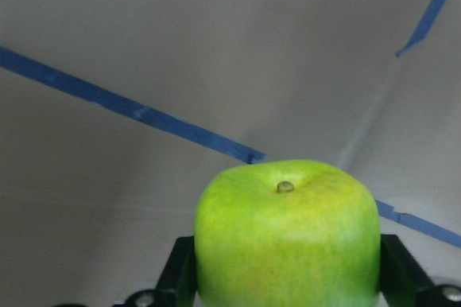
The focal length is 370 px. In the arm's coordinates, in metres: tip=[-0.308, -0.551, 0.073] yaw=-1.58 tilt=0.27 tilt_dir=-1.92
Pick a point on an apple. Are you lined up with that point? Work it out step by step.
Apple: at (287, 231)
Going straight down, the gripper lands at: (285, 249)
Offset right in the image ≈ -0.007 m
Offset up in the image ≈ 0.022 m
Image right, in the arm's axes = (cos(yaw), sin(yaw)) = (cos(-1.58), sin(-1.58)) = (-0.009, -1.000)
Image up, in the arm's axes = (-sin(yaw), cos(yaw)) = (1.000, -0.009)
Move = offset right * image right + offset up * image up = -0.007 * (-0.009, -1.000) + 0.022 * (1.000, -0.009) = (0.022, 0.007) m
Target = tip + move = (-0.308, -0.551) + (0.022, 0.007) = (-0.286, -0.544) m
Distance to move = sqrt(0.022^2 + 0.007^2) = 0.023 m
Lined up (within 0.02 m)? 0.023 >= 0.02, so no
